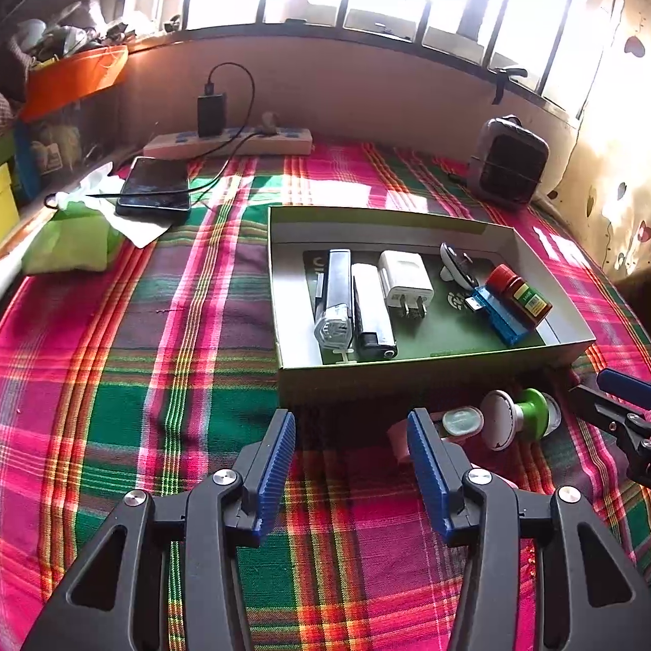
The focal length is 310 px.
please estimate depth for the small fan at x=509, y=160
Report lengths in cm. 36.0 centimeters
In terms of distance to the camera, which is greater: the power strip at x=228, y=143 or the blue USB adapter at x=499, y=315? the power strip
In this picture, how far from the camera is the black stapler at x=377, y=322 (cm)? 19.2 centimeters
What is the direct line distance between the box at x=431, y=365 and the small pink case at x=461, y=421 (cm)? 3.3 centimeters
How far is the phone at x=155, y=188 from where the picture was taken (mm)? 243 millimeters
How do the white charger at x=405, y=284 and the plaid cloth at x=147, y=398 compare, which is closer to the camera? the plaid cloth
